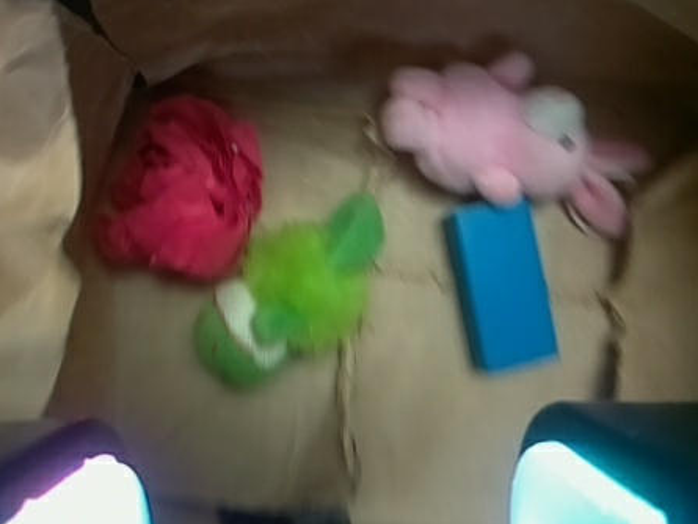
What depth does the camera see the surface at 645,347 at?
about 20.1 cm
I need to know if the surface at 408,355 is closer than 44 cm to the camera. True or false?
true
The surface at 372,292 is how far from the camera?
about 19.9 cm
camera to the surface at 424,385 distance pls
about 20.0 cm
Determine whether the surface at 168,363 is located at a distance greater than 40 cm from the camera. True or false?
false
depth from camera for the surface at 298,187
about 19.4 cm
Tell me the distance between the surface at 645,347 and the surface at 424,385.
about 8.7 cm
